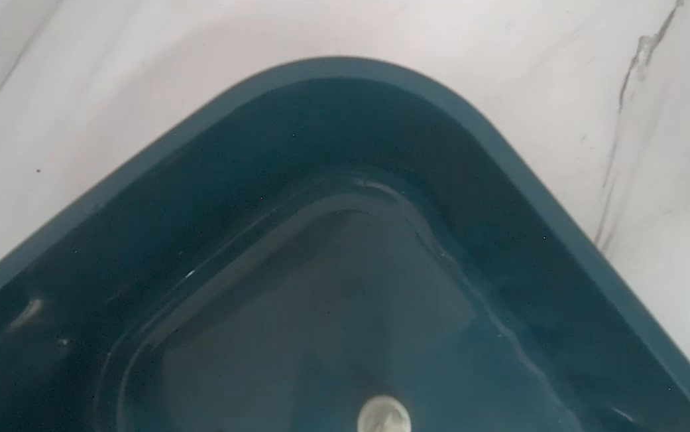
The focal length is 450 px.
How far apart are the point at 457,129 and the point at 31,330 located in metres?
0.12

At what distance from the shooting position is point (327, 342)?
0.16m

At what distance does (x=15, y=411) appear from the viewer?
0.413ft

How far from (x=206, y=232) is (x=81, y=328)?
46 mm

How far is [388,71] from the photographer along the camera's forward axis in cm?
10.7

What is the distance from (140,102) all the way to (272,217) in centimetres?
7.3

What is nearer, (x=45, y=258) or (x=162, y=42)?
(x=45, y=258)

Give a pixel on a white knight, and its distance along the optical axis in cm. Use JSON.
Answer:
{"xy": [384, 429], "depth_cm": 14.5}

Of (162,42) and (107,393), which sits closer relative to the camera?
(107,393)

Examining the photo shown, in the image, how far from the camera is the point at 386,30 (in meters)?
0.18

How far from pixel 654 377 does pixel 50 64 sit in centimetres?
23.0

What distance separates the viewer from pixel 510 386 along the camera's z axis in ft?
0.51

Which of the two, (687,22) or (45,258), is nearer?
(45,258)

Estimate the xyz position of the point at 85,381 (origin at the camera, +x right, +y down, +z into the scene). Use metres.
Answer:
(-0.087, 0.052, 0.152)

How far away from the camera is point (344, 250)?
16.4cm

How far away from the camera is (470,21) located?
179 mm

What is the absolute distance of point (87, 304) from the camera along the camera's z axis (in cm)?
13.5

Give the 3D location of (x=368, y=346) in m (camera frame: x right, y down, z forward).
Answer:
(0.008, 0.043, 0.159)
